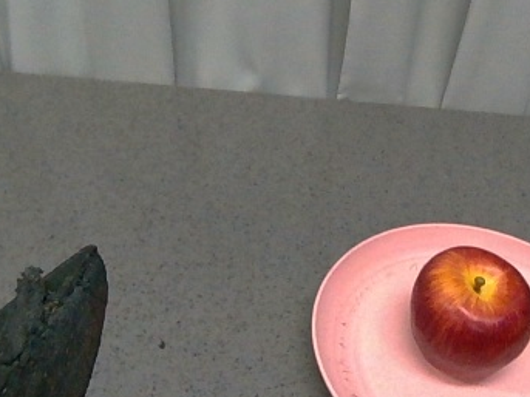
> Where along the depth axis is the apple, counting from the camera?
[A] 159 millimeters
[B] 599 millimeters
[C] 248 millimeters
[D] 385 millimeters
D
> How wide is the apple where the fingers would close on it?
[A] 159 millimeters
[B] 79 millimeters
B
